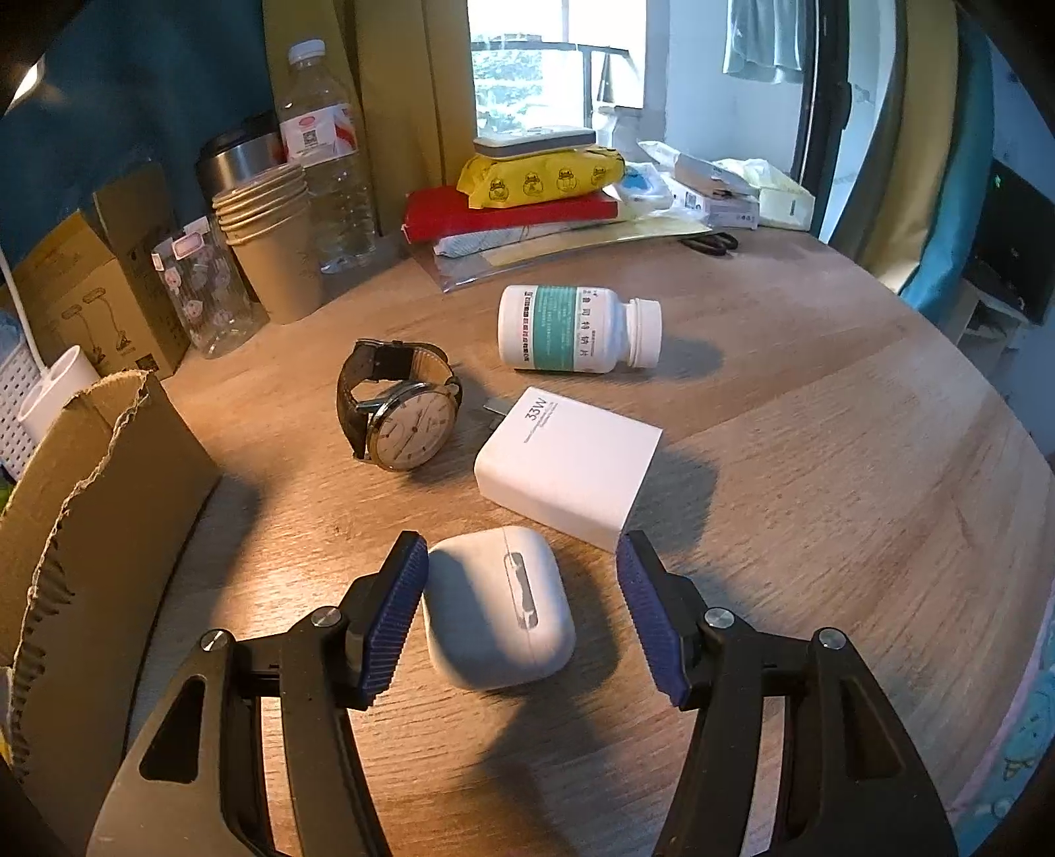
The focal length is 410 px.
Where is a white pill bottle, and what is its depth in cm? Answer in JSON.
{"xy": [551, 328], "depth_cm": 18.0}
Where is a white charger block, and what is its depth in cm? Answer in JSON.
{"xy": [562, 462], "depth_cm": 13.8}
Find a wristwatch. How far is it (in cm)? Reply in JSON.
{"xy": [397, 430], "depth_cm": 15.1}
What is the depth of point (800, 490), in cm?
14.9
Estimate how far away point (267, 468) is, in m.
0.178
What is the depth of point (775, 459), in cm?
16.2
